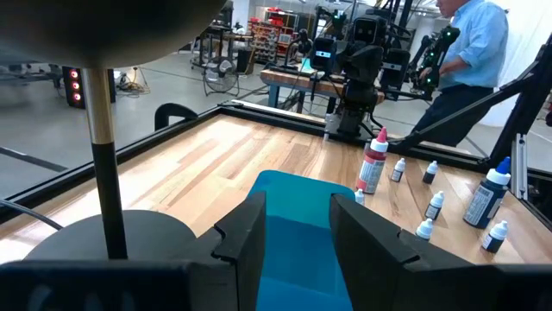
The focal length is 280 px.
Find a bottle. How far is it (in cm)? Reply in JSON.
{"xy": [492, 190], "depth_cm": 42.7}
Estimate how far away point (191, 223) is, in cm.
36.5
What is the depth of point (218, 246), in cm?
6.4
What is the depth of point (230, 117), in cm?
80.4
